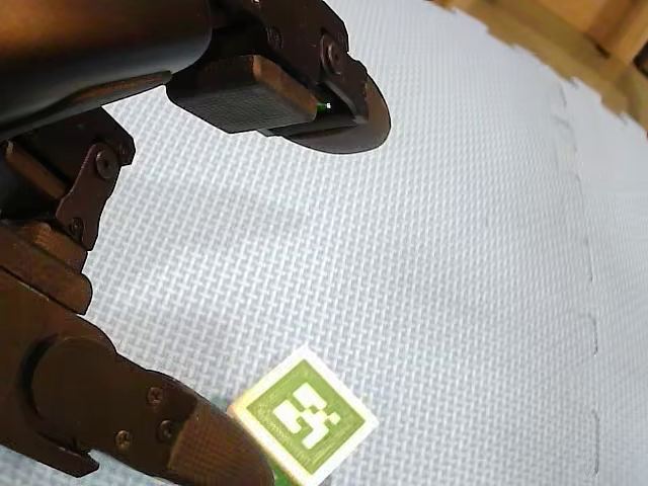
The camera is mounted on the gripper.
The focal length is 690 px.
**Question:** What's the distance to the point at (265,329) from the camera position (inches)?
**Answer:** 9.6 inches

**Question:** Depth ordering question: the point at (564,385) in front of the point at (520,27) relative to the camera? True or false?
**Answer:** true

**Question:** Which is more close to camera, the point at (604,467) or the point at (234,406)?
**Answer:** the point at (234,406)

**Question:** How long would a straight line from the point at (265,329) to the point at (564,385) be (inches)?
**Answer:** 5.6 inches

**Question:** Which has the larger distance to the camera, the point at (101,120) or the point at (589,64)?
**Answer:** the point at (589,64)

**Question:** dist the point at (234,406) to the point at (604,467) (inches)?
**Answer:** 7.3 inches

